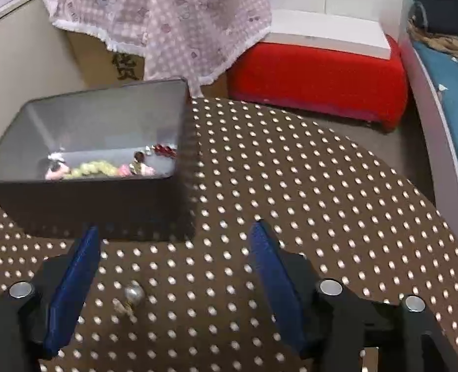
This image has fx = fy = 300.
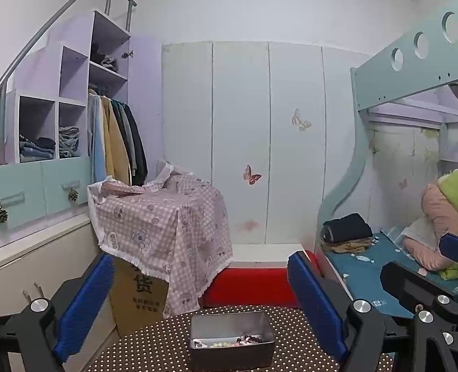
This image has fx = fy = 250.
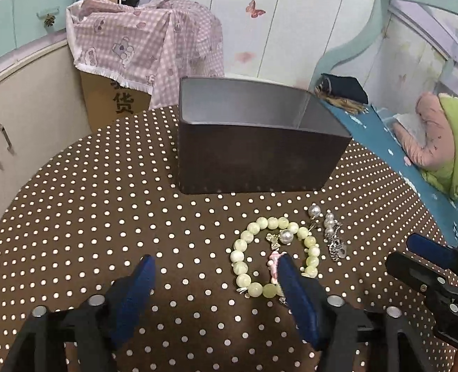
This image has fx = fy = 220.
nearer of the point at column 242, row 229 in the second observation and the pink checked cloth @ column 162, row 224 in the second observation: pink checked cloth @ column 162, row 224 in the second observation
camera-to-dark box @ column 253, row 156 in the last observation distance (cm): 16.2
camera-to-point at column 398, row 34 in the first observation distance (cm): 118.0
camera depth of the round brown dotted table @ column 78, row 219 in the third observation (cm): 14.4
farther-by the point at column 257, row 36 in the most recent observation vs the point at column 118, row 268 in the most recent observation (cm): 106.9
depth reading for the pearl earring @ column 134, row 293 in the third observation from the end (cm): 17.1
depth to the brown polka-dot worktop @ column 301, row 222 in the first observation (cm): 20.6
